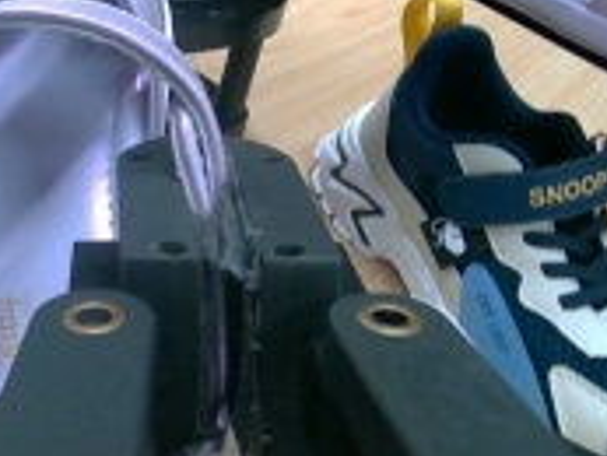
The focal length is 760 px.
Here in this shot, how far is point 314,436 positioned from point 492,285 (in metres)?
0.257

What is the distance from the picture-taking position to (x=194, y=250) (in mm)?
87

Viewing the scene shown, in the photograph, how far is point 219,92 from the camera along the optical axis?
16.41 inches

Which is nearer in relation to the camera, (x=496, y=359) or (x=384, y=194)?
(x=496, y=359)

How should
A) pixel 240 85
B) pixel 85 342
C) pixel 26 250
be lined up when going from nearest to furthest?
pixel 85 342
pixel 26 250
pixel 240 85

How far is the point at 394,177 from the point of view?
0.365 meters

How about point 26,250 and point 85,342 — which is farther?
point 26,250

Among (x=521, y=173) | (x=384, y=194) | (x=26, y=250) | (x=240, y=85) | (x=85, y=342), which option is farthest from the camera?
(x=240, y=85)

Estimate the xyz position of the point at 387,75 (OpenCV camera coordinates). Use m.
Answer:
(0.053, -0.101, 0.518)

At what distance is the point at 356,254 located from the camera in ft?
1.303

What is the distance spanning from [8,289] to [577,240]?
0.266 metres

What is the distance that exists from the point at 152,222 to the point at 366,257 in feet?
1.012

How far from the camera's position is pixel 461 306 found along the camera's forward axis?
0.342 m

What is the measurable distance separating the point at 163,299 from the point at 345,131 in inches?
12.94

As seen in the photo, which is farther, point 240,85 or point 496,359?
point 240,85

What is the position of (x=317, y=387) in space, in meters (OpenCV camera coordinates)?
(0.001, 0.017, 0.083)

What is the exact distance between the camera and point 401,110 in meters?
0.358

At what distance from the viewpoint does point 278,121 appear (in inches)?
17.81

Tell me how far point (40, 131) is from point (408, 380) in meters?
0.090

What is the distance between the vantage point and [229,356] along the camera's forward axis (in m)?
0.090

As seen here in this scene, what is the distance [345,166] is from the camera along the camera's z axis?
1.300ft

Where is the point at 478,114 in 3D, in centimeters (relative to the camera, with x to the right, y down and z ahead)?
(7.8, -5.3, 37.0)
